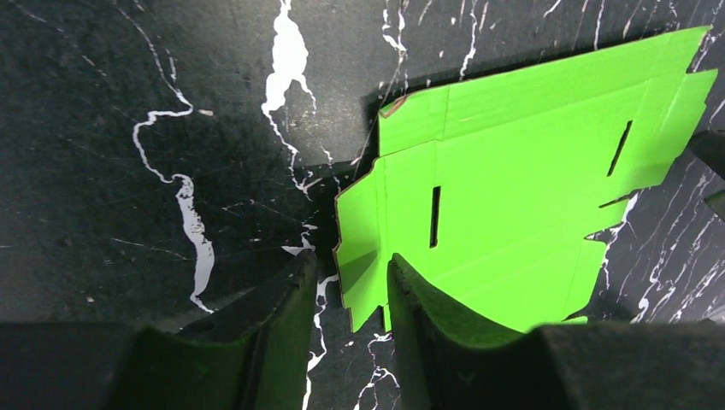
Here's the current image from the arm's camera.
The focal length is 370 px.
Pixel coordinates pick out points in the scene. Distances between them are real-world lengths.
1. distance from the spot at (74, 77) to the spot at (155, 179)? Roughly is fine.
3 centimetres
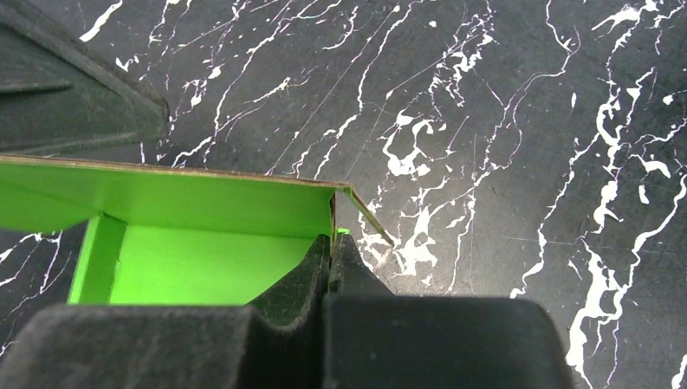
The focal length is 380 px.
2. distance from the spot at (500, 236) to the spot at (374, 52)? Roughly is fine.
14 centimetres
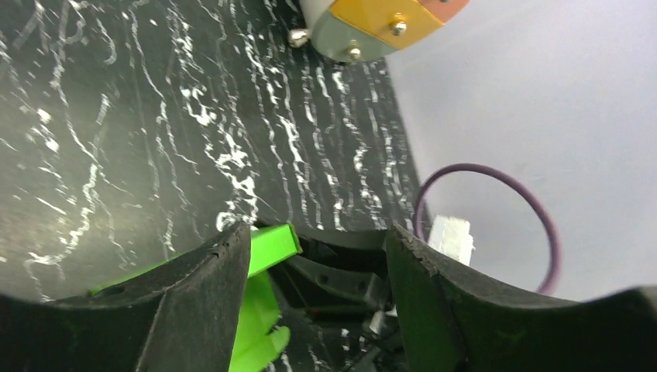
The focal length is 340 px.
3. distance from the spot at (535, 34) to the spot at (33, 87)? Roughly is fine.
77 centimetres
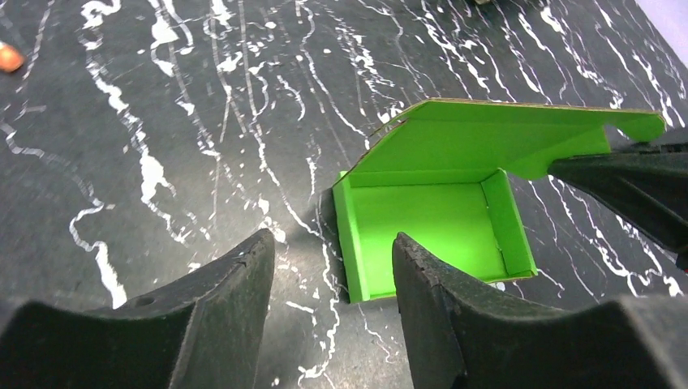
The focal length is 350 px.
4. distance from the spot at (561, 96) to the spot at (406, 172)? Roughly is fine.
27 centimetres
